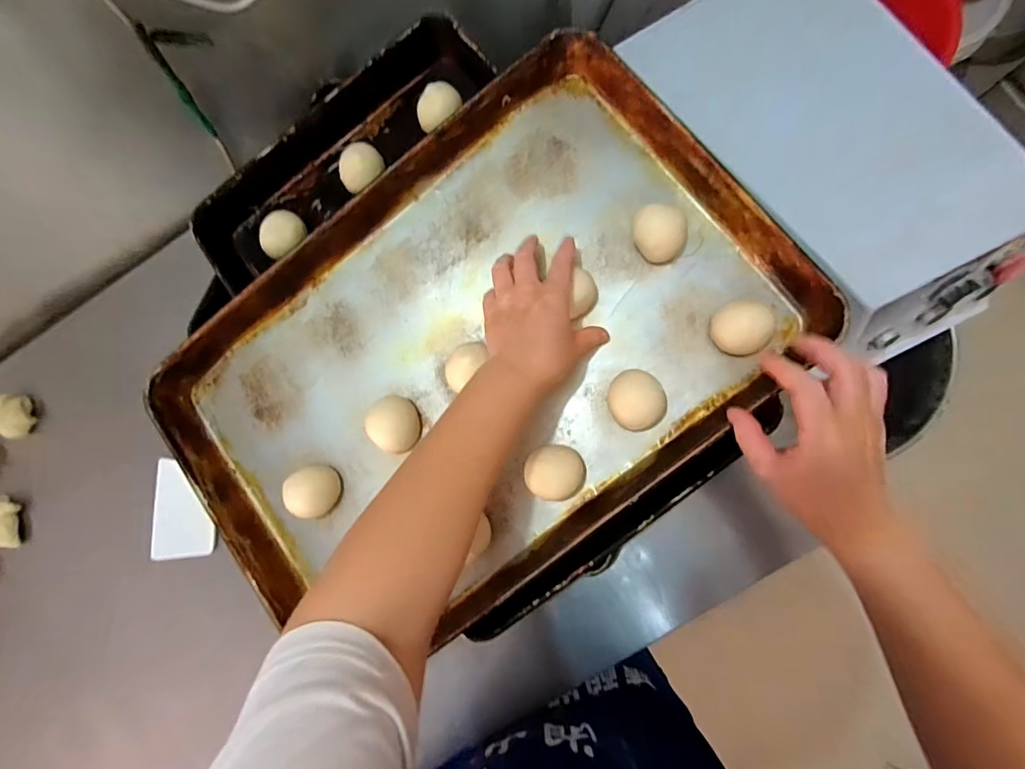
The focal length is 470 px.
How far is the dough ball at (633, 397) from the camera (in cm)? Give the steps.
Opposite edges: (637, 369), (637, 432)
Real size ≈ 6.1 cm
Size in pixels = 432 - 369 = 63 px
Depth = focal length · real size / size in pixels = 470 · 6.1 / 63 = 45.5 cm
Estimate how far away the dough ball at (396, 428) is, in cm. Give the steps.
Opposite edges: (392, 394), (392, 454)
Real size ≈ 6.2 cm
Size in pixels = 454 - 394 = 60 px
Depth = focal length · real size / size in pixels = 470 · 6.2 / 60 = 48.6 cm
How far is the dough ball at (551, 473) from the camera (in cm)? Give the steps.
Opposite edges: (523, 473), (586, 473)
Real size ≈ 6.2 cm
Size in pixels = 586 - 523 = 63 px
Depth = focal length · real size / size in pixels = 470 · 6.2 / 63 = 46.3 cm
